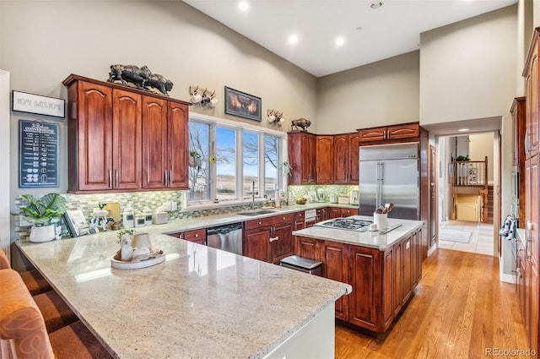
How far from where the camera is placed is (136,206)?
10.8 feet

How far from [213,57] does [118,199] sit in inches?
102

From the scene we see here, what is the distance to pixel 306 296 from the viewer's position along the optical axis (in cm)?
127

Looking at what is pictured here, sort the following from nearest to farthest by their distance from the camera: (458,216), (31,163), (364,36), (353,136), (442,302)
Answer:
(31,163) < (442,302) < (364,36) < (353,136) < (458,216)

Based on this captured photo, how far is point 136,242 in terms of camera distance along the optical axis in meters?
1.78

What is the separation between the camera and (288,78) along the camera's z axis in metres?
5.77

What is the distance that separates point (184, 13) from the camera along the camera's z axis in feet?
12.7

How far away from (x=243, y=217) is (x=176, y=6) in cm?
311

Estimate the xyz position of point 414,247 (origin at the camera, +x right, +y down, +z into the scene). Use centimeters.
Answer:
(173, 82, 322)

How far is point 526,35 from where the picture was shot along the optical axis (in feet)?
10.9

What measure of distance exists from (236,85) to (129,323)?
165 inches

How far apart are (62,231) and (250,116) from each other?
322 centimetres

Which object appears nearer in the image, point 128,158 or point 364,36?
point 128,158

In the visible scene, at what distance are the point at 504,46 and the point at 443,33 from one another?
90 cm

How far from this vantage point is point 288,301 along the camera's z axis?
4.02 feet

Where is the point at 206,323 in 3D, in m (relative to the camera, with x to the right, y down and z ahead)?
(-0.24, 0.55, 1.04)

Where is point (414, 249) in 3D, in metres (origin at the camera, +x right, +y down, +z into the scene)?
(1.73, 0.84, 3.22)

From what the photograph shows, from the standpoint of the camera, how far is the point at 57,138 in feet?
8.79

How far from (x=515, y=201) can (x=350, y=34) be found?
352cm

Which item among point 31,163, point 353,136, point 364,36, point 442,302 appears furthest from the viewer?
point 353,136

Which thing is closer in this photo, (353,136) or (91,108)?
(91,108)

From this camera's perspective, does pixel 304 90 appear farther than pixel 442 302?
Yes

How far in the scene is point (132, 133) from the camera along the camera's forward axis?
2.91 m
